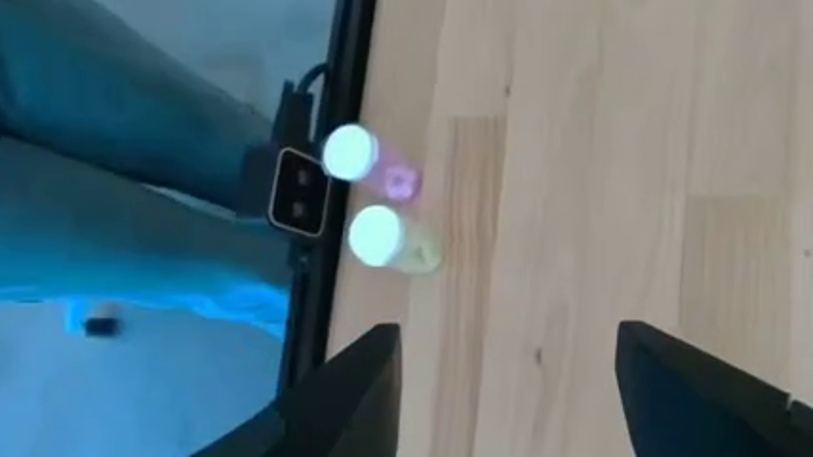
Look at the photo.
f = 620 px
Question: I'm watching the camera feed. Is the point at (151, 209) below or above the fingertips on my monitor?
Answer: above

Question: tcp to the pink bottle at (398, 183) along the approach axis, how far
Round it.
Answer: 24 cm

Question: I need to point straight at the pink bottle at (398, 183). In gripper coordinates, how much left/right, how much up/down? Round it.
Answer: 5 cm left / 4 cm down

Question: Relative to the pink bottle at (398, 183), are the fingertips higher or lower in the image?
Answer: lower

